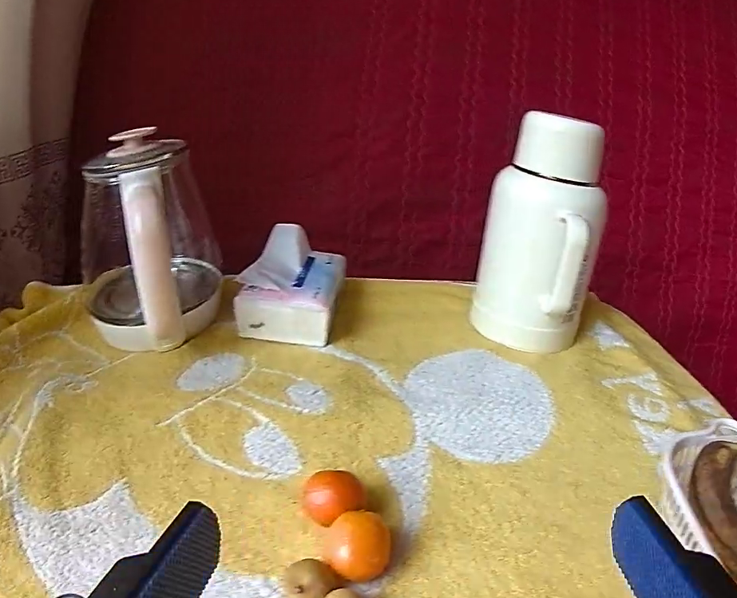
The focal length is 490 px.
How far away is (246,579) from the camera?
242 mm

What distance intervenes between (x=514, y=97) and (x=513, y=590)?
0.95 metres

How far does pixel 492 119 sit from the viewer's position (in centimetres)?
94.8

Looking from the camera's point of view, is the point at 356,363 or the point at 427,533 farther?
the point at 356,363

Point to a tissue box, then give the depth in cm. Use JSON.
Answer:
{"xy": [288, 300], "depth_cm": 46.3}

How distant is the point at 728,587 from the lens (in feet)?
0.19

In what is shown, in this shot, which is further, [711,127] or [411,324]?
[711,127]

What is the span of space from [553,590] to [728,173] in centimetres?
114.9

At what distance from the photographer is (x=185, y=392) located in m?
0.39

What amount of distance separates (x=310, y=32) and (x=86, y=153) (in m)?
0.56

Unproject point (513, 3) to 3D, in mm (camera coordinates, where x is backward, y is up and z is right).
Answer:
(-899, 657, 291)

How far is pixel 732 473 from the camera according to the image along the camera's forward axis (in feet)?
0.79

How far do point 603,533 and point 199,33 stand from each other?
1.10 metres

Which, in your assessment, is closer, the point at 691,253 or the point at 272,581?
the point at 272,581

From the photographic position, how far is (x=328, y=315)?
18.37 inches

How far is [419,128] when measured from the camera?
3.120 ft

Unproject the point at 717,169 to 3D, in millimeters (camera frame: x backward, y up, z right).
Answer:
(-939, 346, 823)

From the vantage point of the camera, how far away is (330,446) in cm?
34.8

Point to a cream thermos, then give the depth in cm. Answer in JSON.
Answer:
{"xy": [540, 236], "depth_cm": 45.0}

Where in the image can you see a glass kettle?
[144, 244]
